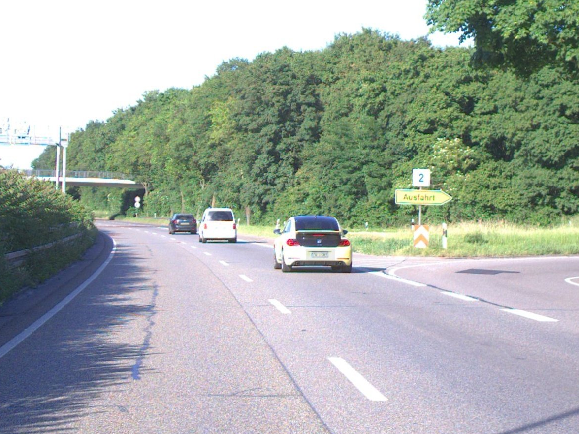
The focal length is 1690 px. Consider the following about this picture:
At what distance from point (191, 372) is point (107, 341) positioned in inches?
147

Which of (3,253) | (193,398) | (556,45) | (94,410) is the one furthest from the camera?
(556,45)

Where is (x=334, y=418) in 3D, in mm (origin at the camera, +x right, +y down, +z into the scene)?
(337, 1522, 12793)

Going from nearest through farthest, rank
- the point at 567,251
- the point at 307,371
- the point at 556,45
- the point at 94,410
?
the point at 94,410
the point at 307,371
the point at 556,45
the point at 567,251

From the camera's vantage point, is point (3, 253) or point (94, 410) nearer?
point (94, 410)

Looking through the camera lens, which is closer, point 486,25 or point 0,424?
point 0,424

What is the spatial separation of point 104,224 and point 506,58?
65.4 ft

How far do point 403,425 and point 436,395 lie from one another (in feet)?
7.31

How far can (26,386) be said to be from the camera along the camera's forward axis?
15.0m

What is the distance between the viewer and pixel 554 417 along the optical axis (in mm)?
13171

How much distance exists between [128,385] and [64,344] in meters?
4.88

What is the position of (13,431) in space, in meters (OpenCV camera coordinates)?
(-1.96, 1.51, 11.91)

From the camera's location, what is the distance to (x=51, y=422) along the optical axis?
40.9ft

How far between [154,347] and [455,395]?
5.67 m

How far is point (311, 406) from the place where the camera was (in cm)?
1370

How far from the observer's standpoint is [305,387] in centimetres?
1524

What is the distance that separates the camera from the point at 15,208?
94.5 ft

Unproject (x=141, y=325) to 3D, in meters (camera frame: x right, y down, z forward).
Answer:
(-2.04, 1.49, 23.18)

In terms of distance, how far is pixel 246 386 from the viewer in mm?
15220

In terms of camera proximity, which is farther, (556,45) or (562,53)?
(562,53)

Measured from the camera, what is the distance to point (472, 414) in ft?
43.2

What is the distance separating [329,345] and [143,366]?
3.55 meters

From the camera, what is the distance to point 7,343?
1990 cm
